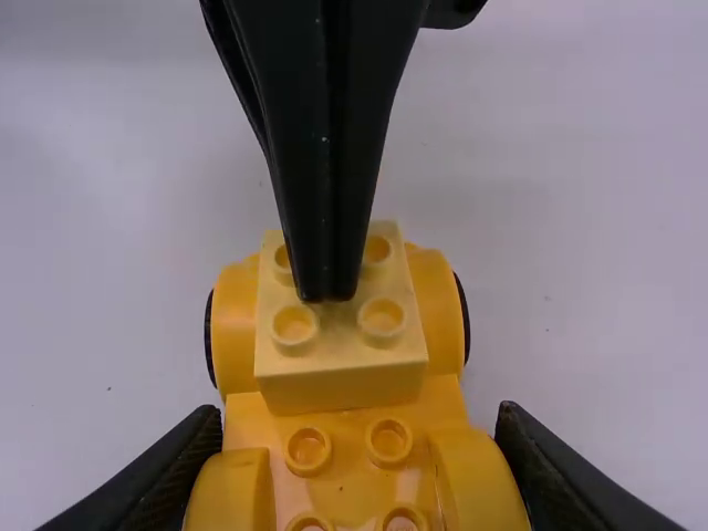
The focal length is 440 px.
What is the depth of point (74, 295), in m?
0.135
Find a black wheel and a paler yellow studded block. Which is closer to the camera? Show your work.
Black wheel: at (460, 290), depth ≈ 10.2 cm
Paler yellow studded block: at (350, 354), depth ≈ 7.5 cm
Comparison: 7.5 < 10.2
Answer: paler yellow studded block
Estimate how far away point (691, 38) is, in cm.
24.4
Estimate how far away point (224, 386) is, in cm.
8.9
